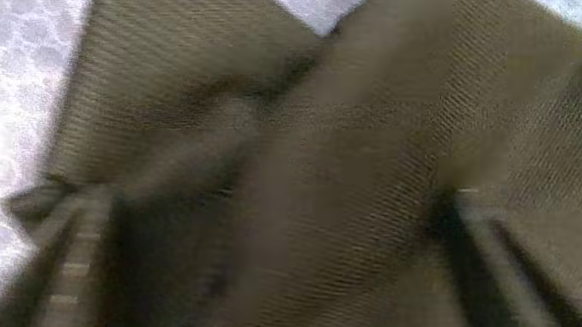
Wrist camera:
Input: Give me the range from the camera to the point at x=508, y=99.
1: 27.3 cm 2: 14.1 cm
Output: 2
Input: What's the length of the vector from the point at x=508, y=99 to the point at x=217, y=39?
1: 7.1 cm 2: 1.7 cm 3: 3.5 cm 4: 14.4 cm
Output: 1
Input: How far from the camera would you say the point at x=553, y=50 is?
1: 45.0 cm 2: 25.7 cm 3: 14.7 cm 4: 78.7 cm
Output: 3
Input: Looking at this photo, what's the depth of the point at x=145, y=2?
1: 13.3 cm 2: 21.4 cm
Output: 1
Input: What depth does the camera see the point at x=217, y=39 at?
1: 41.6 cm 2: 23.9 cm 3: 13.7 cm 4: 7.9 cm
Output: 3
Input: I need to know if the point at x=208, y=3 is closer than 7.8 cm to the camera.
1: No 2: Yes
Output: 1
